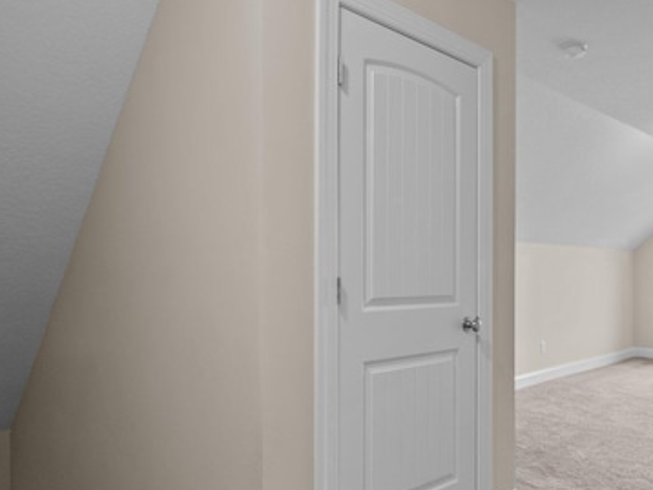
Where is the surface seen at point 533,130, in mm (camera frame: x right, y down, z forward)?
(1535, -852, 4240)

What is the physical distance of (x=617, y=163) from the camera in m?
5.11

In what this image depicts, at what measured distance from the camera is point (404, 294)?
212 centimetres

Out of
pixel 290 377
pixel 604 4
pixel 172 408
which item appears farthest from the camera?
pixel 604 4

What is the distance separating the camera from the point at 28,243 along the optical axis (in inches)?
115

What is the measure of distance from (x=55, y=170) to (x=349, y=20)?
1.43 meters

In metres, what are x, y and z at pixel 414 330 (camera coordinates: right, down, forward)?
(0.33, 0.32, 2.15)

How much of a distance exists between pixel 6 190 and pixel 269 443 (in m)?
1.63

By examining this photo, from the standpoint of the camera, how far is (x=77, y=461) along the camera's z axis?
2972mm

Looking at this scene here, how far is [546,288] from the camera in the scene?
579 centimetres

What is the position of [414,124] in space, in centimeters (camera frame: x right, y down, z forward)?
(33, -44, 217)

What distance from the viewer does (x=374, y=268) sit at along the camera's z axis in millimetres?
2051

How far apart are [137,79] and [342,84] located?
0.94 metres

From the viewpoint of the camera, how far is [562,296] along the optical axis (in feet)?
19.7

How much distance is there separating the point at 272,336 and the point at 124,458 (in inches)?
45.8

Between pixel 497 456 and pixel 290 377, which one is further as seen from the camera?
pixel 497 456

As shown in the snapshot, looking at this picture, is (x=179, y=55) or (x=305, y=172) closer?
(x=305, y=172)

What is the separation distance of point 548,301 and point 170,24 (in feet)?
15.4

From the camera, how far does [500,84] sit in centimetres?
252

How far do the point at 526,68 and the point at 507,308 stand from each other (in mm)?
1815

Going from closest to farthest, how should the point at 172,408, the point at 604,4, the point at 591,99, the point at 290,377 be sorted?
the point at 290,377 → the point at 172,408 → the point at 604,4 → the point at 591,99

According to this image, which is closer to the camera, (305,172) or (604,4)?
(305,172)

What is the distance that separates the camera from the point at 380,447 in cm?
204
